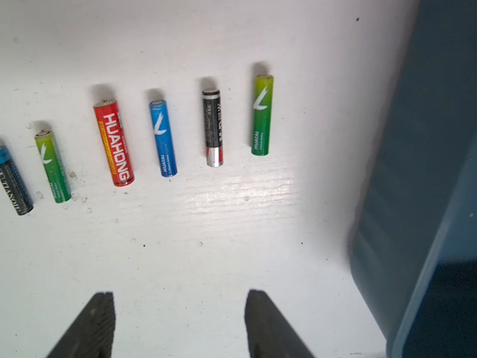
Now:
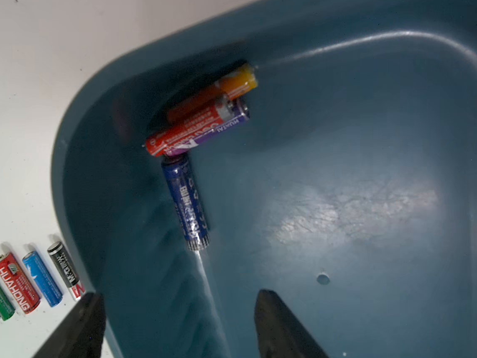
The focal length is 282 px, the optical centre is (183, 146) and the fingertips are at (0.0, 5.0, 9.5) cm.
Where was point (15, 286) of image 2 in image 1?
[120, 144]
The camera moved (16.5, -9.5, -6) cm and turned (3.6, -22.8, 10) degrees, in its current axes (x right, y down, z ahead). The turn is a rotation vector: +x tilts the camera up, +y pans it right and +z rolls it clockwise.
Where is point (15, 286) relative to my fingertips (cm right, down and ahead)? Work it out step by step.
Match in image 1: (120, 144)
Lens distortion: small
With the camera's turn undone = (120, 144) rotated by (-3.6, 22.8, -10) degrees = (235, 163)
Shift in x = 235 − 15 = 220 px
Pixels from centre = 235 − 183 = 52 px
Depth = (focal length × move right − pixels from centre × move ahead) ÷ shift = (282 × 16.5 − 52 × (-6)) ÷ 220 = (4653 − (-312)) ÷ 220 = 4965 ÷ 220 = 22.6 cm
Right of the camera ≈ -13.5 cm
Down from the camera ≈ 10.5 cm
From the fingertips = (right, down, depth) − fingertips = (-13.5, 10.5, 22.6) − (0.0, 5.0, 9.5) = (-13.5, 5.5, 13.1) cm
If I closed now, would that point be between the fingertips? no
